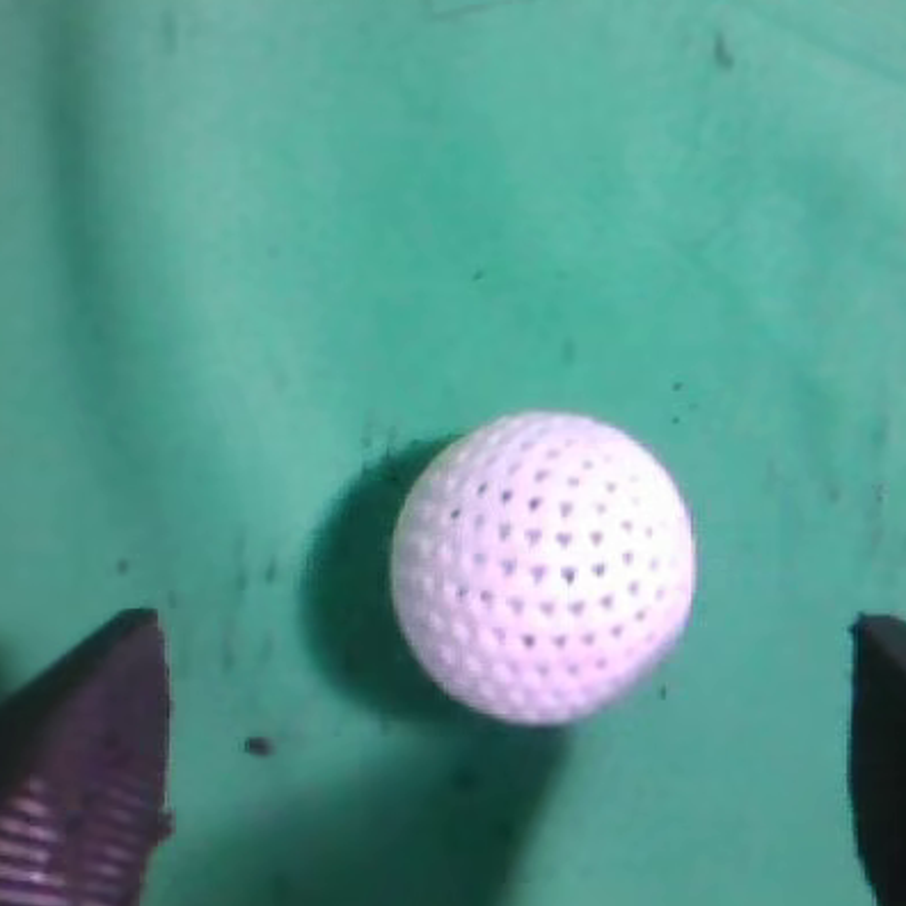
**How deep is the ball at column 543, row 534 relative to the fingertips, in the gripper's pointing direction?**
Roughly 0.7 inches ahead of the tips.

